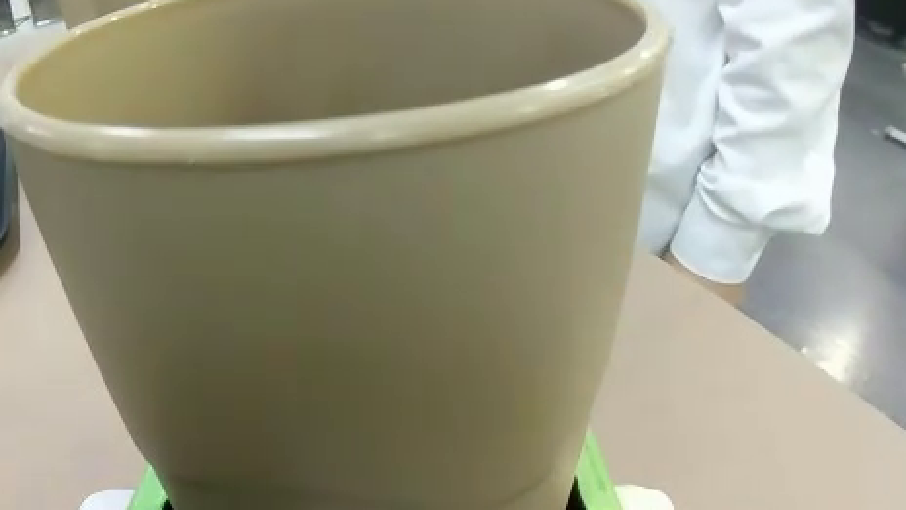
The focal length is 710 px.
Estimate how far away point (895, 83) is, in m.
3.114
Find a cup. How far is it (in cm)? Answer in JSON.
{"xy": [334, 198], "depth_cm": 5.4}
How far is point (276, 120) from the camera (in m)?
0.122
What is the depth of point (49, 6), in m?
3.602
